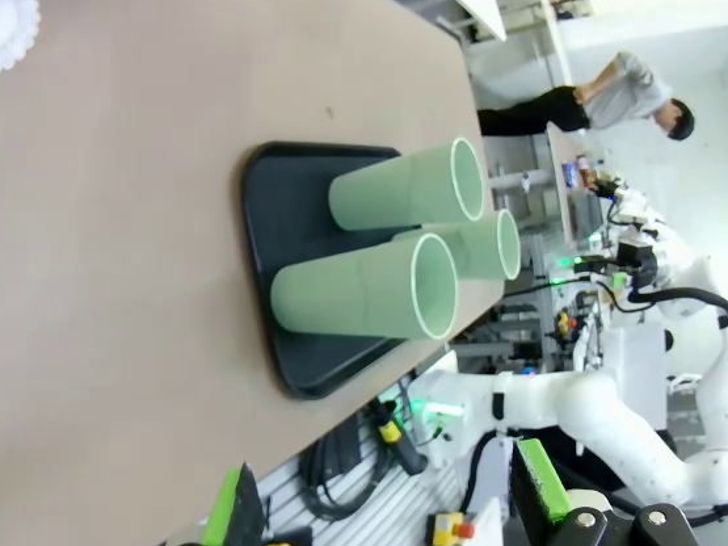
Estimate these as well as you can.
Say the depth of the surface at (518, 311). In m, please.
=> 2.56
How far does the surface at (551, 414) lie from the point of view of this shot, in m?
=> 0.86
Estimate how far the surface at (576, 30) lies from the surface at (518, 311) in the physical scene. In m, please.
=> 2.39
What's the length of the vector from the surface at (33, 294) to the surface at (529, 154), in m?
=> 4.27
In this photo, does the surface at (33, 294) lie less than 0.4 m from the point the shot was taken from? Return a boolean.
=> True
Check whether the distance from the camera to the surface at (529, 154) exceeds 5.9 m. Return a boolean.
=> False
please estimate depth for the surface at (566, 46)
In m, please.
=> 3.27
